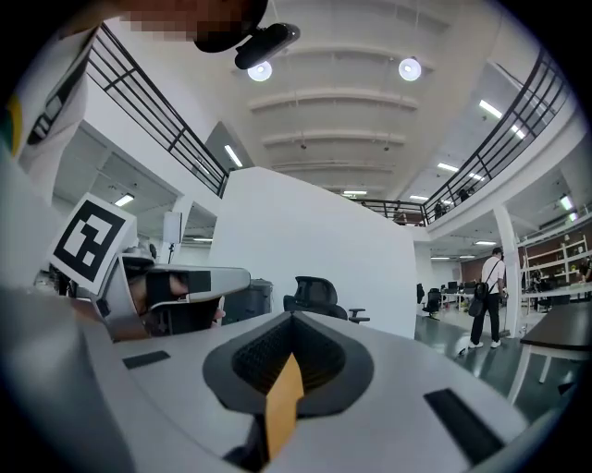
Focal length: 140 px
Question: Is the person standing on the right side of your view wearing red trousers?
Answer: No, the person's trousers are black.

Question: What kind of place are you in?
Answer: A large indoor workspace with upper balconies

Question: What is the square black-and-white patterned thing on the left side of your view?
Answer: It is a printed fiducial marker, similar to a QR code.

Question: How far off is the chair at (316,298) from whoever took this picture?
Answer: 3ft

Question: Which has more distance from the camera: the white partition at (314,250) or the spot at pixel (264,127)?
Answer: The spot at pixel (264,127)

